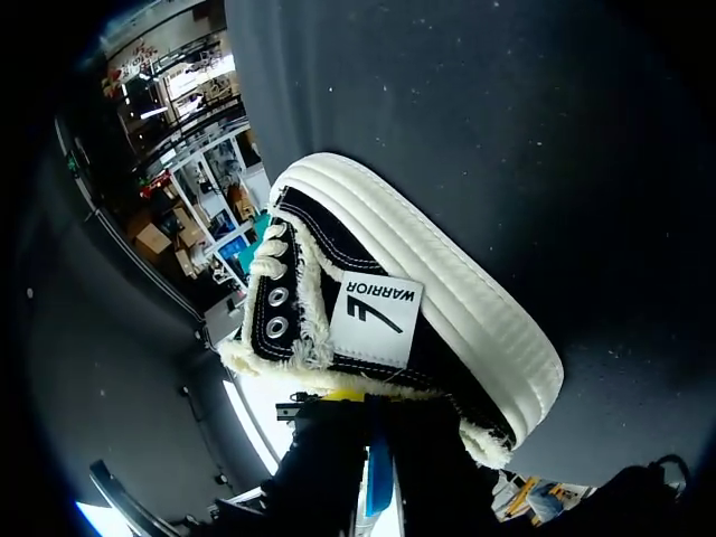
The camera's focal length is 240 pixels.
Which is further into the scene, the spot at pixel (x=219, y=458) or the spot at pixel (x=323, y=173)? The spot at pixel (x=219, y=458).
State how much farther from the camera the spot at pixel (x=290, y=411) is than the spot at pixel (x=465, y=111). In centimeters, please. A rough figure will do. 13 cm.
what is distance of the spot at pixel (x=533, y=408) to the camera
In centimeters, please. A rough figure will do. 7 cm.
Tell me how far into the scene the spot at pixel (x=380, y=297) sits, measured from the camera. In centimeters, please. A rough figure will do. 9 cm.
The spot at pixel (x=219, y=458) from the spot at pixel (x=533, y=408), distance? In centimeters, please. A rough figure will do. 385 cm.
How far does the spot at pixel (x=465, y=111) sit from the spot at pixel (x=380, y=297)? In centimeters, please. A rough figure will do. 8 cm.
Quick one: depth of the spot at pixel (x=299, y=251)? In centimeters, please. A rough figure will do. 12 cm.
